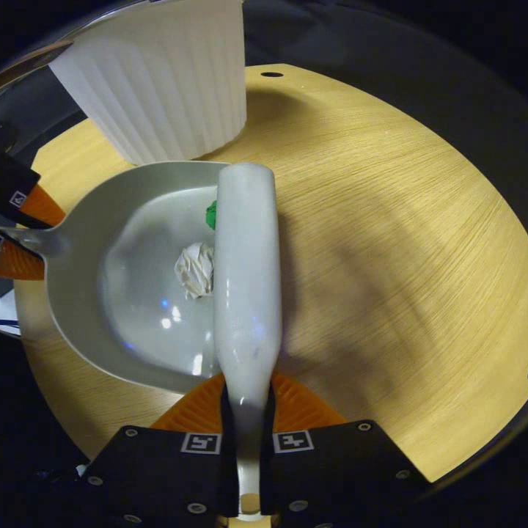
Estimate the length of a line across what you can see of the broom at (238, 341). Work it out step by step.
Physical size: about 3.5 cm
Endpoints: (214, 342), (281, 341)
Apparent size = sqrt((281 - 214)^2 + (342 - 341)^2) = 67 px
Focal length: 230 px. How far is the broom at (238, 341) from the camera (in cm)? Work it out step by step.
Depth = focal length * physical size / apparent size = 230 * 3.5 / 67 = 12.0 cm
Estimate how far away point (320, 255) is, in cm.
22.3
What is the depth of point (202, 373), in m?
0.182
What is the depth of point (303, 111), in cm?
29.7
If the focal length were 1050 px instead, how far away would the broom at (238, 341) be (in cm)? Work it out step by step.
Depth = focal length * physical size / apparent size = 1050 * 3.5 / 67 = 54.9 cm
